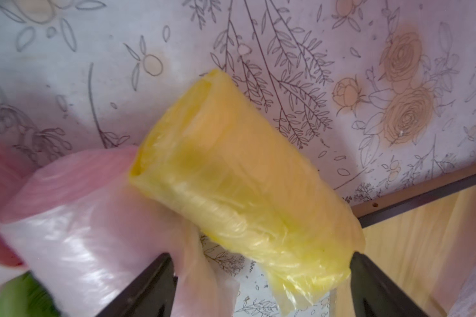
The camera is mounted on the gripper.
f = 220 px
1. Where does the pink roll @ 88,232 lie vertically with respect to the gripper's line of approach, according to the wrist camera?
Up by 2.5 centimeters
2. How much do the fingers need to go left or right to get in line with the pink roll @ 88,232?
Left by 6.4 centimeters
